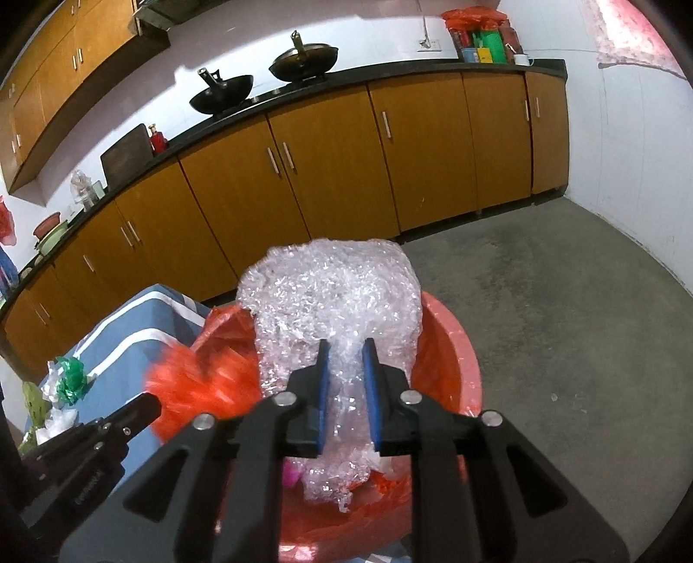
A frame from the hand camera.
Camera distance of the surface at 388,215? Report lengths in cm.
The camera is 108.5 cm from the surface at 388,215.
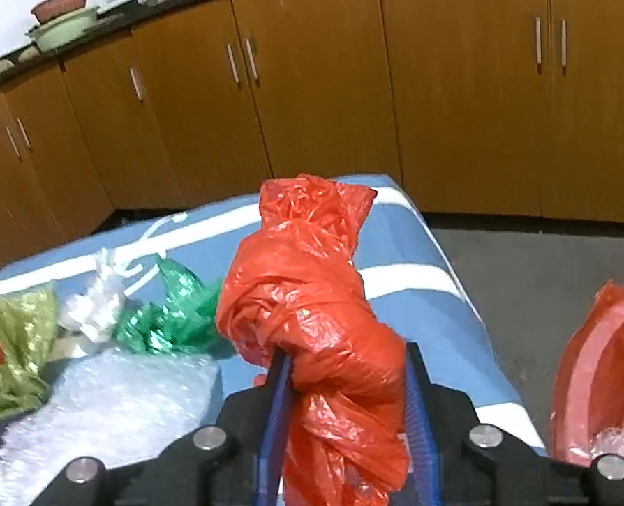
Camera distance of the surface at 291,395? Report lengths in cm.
The camera is 10.6 cm from the surface at 291,395.
